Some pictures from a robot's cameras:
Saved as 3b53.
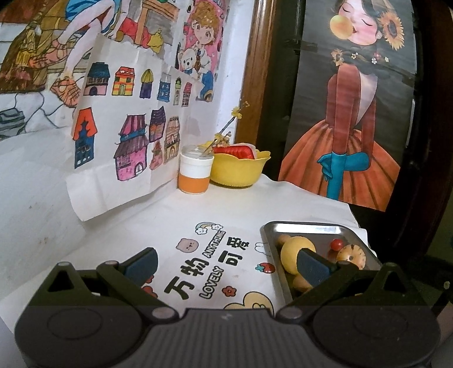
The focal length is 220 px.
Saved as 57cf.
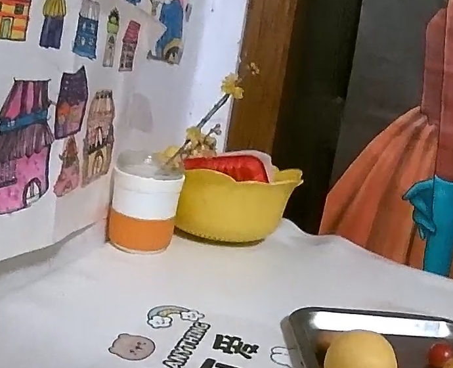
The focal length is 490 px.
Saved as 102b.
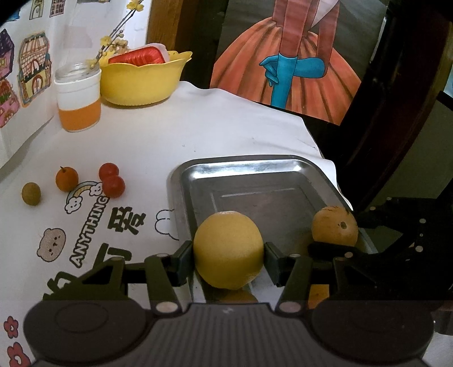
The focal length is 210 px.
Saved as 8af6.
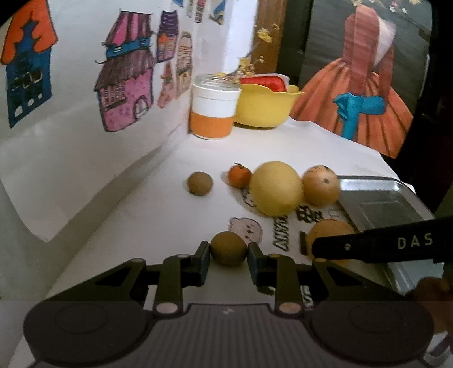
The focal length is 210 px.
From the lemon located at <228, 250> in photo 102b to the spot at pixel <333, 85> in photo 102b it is 85 centimeters.
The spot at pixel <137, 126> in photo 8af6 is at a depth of 19 centimeters.
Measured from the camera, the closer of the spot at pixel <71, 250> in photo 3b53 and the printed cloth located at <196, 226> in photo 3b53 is the spot at pixel <71, 250> in photo 3b53.
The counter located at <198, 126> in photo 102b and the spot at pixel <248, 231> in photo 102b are 26 centimeters apart.
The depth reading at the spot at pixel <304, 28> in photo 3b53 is 75 centimeters.
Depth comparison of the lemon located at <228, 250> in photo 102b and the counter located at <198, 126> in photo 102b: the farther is the counter.
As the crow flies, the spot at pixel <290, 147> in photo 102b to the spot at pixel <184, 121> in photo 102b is 20 centimeters.
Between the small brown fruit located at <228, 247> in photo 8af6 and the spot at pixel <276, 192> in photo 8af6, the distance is 8 centimeters.
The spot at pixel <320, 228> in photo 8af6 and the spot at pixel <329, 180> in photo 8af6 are 9 centimeters apart.
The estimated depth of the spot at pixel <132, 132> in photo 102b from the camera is 30 centimeters.
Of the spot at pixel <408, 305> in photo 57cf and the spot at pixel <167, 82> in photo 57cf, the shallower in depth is the spot at pixel <408, 305> in photo 57cf.
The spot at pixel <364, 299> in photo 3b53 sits 6 centimeters from the camera.
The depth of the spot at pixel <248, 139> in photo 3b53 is 75 centimeters.
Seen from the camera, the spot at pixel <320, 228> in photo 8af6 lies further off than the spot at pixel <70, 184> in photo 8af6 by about 5 centimeters.
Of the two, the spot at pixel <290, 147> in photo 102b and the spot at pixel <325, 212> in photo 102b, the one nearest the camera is the spot at pixel <325, 212> in photo 102b.
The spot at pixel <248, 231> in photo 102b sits 14 centimeters from the camera.
